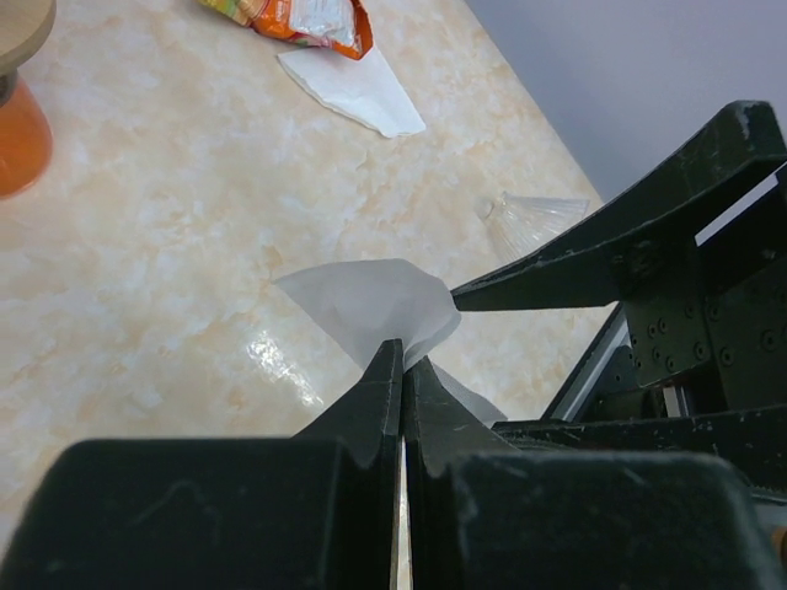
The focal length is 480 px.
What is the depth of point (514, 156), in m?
0.570
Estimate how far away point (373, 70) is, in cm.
48.6
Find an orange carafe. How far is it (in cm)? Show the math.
Location: (26, 135)
Edges: (26, 85), (26, 186)
Apparent span = 186 − 85 = 101 px
Physical span ≈ 6.1 cm
Distance from the camera = focal length × physical span ÷ apparent span = 480 × 6.1 ÷ 101 = 29.0 cm
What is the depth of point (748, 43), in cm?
50.6
